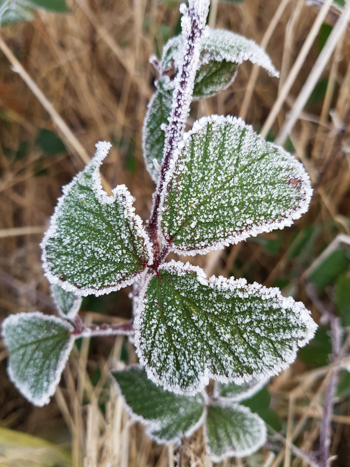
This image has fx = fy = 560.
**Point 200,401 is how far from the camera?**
20.1 cm

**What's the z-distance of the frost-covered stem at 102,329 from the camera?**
18.2 cm

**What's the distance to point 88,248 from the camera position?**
14.9 cm

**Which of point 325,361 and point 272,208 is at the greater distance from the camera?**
Point 325,361

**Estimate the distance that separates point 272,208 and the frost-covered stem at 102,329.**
7.2 cm

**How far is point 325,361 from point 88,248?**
14.1 cm

